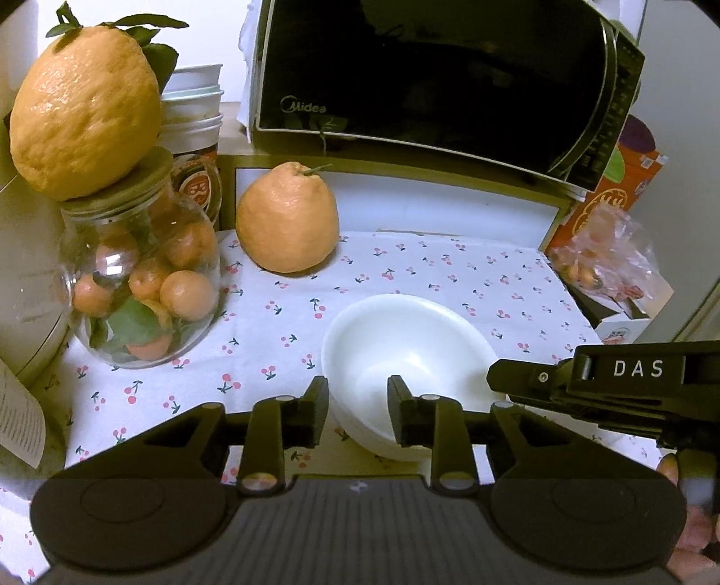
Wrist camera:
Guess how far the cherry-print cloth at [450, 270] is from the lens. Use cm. Looks like 36.8 centimeters.
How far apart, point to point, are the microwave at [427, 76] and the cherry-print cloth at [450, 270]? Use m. approx 0.210 meters
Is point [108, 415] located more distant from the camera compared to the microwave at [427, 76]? no
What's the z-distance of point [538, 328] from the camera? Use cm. It's roughly 32.9 centimeters from the lens.
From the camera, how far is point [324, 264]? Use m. Somewhere near 0.331 meters.
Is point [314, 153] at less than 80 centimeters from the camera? yes
